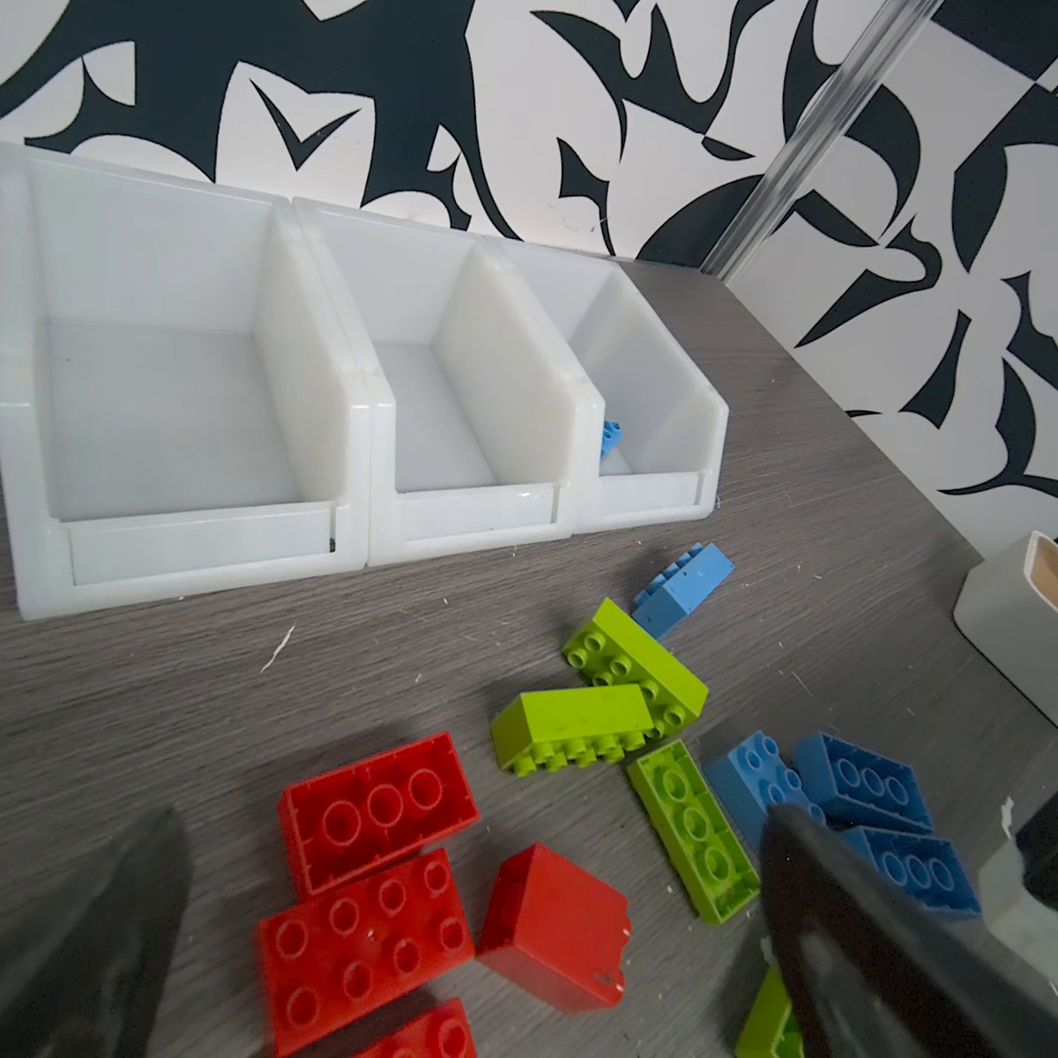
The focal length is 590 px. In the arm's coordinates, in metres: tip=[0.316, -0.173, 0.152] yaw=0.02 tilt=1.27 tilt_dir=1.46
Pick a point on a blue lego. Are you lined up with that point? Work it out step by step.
Blue lego: at (860, 784)
Going straight down, the gripper lands at: (310, 977)
Offset right in the image ≈ 0.268 m
Offset up in the image ≈ 0.087 m
Image right, in the arm's axes = (cos(yaw), sin(yaw)) = (cos(0.02), sin(0.02)) = (1.000, 0.020)
Image up, in the arm's axes = (-sin(yaw), cos(yaw)) = (-0.020, 1.000)
Move = offset right · image right + offset up · image up = 0.268 · (1.000, 0.020) + 0.087 · (-0.020, 1.000) = (0.266, 0.092) m
Target = tip + move = (0.316, -0.173) + (0.266, 0.092) = (0.582, -0.081) m
Distance to move = √(0.266² + 0.092²) = 0.281 m
Lined up (within 0.02 m)? 0.281 ≥ 0.02, so no
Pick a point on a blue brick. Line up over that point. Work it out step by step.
Blue brick: at (918, 861)
Going straight down, the gripper lands at: (310, 977)
Offset right in the image ≈ 0.287 m
Offset up in the image ≈ 0.054 m
Image right, in the arm's axes = (cos(yaw), sin(yaw)) = (cos(0.02), sin(0.02)) = (1.000, 0.020)
Image up, in the arm's axes = (-sin(yaw), cos(yaw)) = (-0.020, 1.000)
Move = offset right · image right + offset up · image up = 0.287 · (1.000, 0.020) + 0.054 · (-0.020, 1.000) = (0.286, 0.060) m
Target = tip + move = (0.316, -0.173) + (0.286, 0.060) = (0.602, -0.113) m
Distance to move = √(0.286² + 0.060²) = 0.292 m
Lined up to begin with (within 0.02 m)? 0.292 ≥ 0.02, so no
